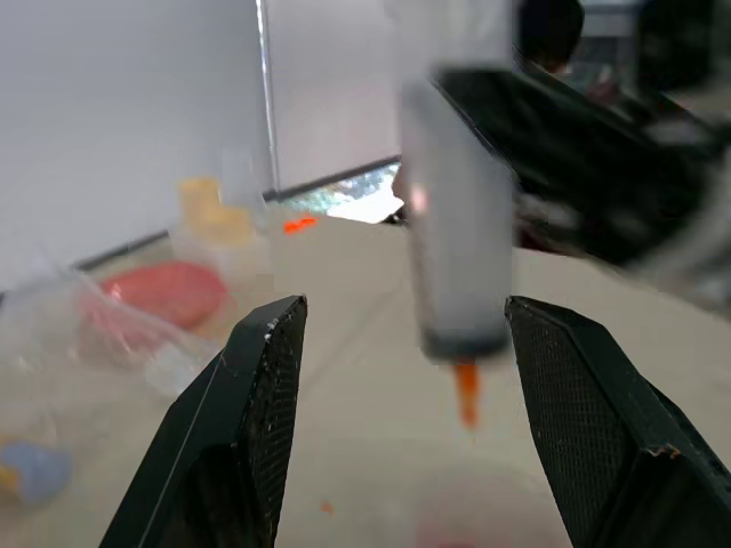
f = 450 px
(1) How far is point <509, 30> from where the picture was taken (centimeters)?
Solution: approximately 13.9 centimeters
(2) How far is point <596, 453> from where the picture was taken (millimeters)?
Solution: approximately 65 millimeters
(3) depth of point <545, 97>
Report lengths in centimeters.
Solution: approximately 13.0 centimeters
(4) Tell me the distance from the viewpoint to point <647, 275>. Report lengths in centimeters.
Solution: approximately 15.0 centimeters
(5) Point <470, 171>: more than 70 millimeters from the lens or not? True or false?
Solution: true
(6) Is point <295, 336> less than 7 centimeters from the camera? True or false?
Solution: false
